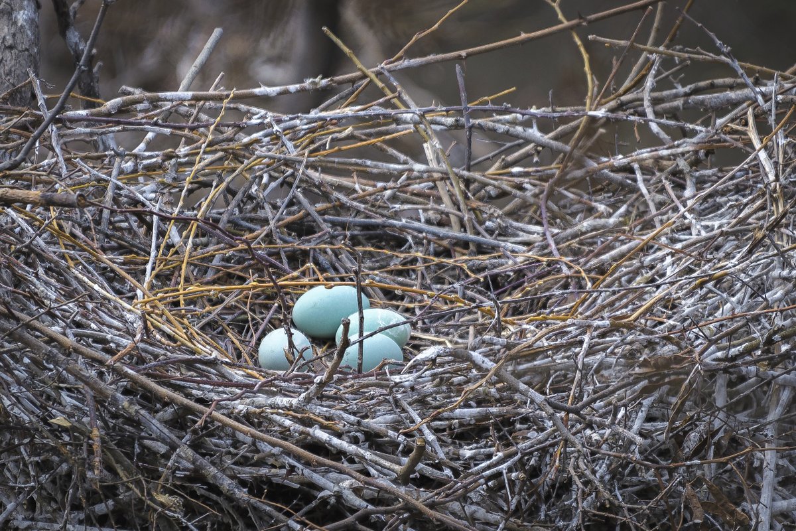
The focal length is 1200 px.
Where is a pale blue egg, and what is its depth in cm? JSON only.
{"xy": [326, 310], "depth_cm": 99.1}
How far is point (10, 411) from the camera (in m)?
0.773
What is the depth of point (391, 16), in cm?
54.0
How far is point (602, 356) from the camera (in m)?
0.812
